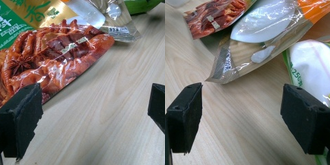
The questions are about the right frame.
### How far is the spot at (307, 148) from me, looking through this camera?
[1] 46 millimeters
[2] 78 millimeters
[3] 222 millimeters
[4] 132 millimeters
[2] 78 millimeters

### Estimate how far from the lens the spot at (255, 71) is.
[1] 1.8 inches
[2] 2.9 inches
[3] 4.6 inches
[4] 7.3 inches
[4] 7.3 inches

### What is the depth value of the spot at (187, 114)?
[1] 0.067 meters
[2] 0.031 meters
[1] 0.067 meters

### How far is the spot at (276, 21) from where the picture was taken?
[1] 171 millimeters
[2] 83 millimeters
[1] 171 millimeters

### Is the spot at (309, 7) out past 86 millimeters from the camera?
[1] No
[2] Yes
[2] Yes

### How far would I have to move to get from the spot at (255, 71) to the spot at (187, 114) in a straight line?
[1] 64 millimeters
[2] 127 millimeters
[2] 127 millimeters

